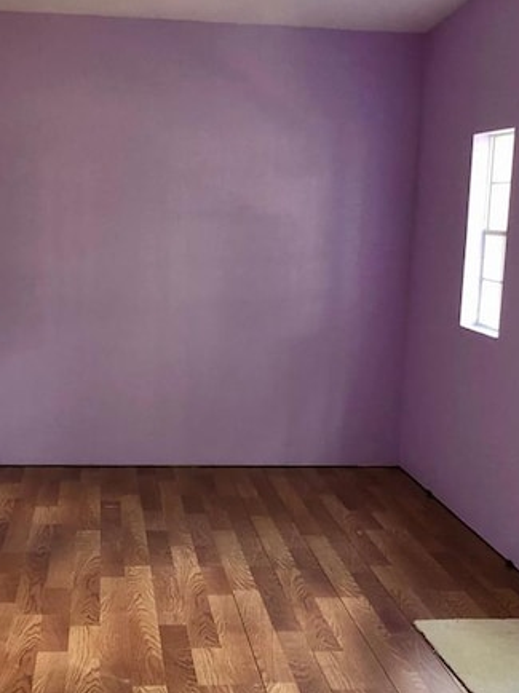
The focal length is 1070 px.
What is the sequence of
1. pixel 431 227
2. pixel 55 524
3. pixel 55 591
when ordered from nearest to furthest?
pixel 55 591 < pixel 55 524 < pixel 431 227

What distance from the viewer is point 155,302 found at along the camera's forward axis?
6168mm

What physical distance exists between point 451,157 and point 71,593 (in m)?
3.08

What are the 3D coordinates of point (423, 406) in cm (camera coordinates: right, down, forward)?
(91, 34, 596)

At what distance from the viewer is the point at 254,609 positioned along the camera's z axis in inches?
154

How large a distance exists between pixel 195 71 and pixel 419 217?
4.88ft

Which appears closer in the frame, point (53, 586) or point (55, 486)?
point (53, 586)

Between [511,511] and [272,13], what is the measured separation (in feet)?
9.55

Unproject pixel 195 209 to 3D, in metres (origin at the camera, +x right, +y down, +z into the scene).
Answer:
(-0.36, -0.76, 6.15)

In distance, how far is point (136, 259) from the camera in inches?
242

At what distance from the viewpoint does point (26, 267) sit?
6.05 meters

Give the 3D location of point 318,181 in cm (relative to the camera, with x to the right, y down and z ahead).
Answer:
(34, -93, 622)

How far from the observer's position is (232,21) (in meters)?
6.01

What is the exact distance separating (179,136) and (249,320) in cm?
109

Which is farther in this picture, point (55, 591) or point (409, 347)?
point (409, 347)

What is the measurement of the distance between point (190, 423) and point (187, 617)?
252 centimetres

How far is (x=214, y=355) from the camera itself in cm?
624

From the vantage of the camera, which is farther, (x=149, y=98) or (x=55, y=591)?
(x=149, y=98)

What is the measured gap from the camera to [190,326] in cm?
621

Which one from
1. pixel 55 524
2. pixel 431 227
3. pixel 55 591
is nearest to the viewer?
pixel 55 591

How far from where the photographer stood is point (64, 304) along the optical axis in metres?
6.10

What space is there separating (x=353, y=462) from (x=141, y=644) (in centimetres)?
304

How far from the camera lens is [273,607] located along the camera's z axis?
395 cm
